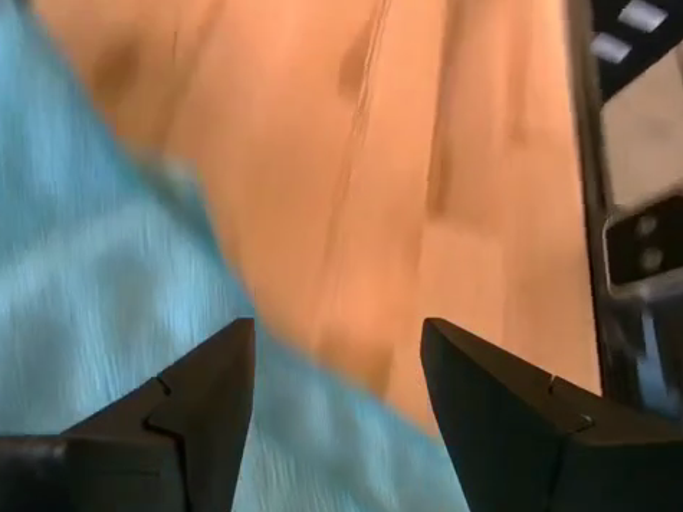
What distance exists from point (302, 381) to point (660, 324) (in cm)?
16.4

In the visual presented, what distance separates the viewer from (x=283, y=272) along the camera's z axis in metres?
0.187

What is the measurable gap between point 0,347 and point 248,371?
0.318 feet

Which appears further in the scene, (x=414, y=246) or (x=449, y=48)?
(x=449, y=48)

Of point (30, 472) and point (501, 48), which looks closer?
point (30, 472)

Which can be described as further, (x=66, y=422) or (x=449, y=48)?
(x=449, y=48)

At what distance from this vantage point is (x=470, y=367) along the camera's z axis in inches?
3.28

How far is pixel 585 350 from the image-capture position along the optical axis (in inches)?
8.88

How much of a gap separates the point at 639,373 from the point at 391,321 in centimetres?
12.6

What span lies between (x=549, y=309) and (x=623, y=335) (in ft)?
0.132

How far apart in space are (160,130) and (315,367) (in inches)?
4.70

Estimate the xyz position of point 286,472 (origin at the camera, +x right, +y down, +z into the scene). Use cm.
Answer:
(-1.9, 7.3, 15.5)

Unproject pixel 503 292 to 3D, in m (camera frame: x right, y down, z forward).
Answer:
(0.075, 0.017, 0.223)

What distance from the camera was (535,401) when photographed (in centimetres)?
6.9

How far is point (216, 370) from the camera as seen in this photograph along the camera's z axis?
2.94 inches

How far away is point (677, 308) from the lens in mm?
211

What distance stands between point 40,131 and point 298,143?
107 mm

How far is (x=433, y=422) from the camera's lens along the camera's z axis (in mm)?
182

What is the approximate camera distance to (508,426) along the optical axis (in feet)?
0.240

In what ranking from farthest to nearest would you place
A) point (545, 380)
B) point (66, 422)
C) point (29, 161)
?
1. point (29, 161)
2. point (66, 422)
3. point (545, 380)

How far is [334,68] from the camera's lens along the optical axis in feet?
0.816

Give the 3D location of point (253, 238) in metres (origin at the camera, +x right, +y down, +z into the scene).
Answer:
(-0.036, -0.007, 0.188)

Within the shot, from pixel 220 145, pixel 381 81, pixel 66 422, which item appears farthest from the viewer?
pixel 381 81
